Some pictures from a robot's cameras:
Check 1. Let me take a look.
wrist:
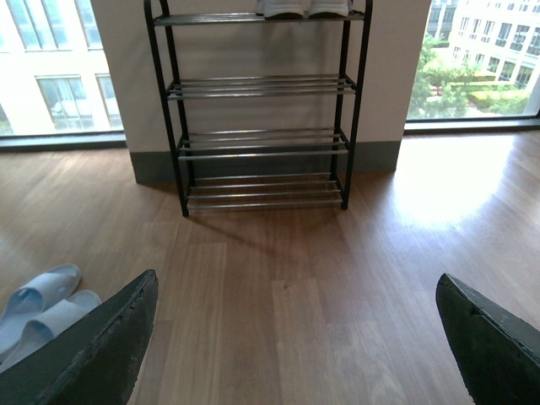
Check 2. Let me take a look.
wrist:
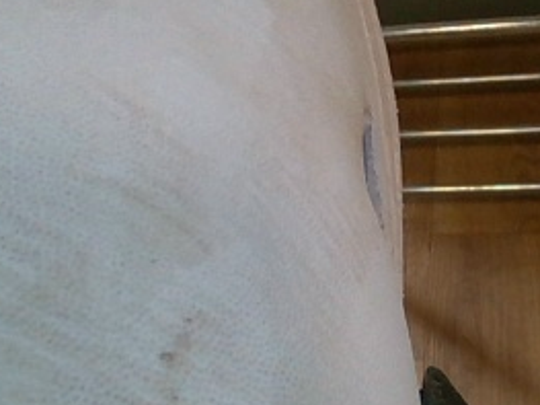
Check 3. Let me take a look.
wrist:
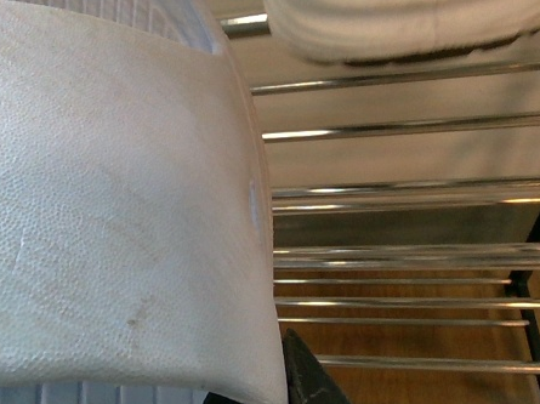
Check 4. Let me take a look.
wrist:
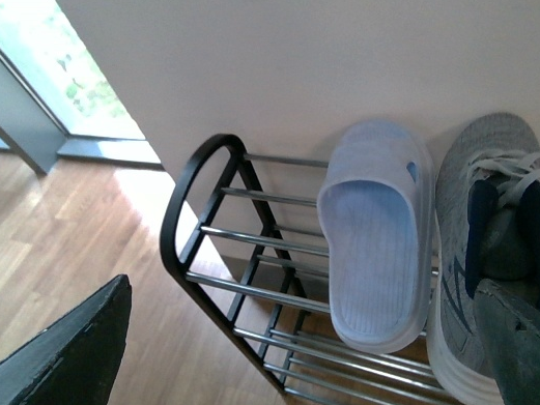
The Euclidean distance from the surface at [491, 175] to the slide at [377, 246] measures 11.4 centimeters.
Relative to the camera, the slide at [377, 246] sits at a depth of 37.5 centimeters.
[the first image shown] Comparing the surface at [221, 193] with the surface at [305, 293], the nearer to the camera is the surface at [305, 293].
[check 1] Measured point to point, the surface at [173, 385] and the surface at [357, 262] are 49.5 centimeters apart.
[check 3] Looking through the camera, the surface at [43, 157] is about 6.4 centimeters away.
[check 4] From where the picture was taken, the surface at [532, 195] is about 28.1 centimeters away.
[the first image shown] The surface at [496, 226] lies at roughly 95.2 centimeters from the camera.
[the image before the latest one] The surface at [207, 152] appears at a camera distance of 8.3 centimeters.
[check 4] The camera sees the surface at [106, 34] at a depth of 48.0 centimeters.
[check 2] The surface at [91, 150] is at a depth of 6.6 centimeters.
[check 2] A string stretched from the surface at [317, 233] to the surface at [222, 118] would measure 1.3 centimeters.
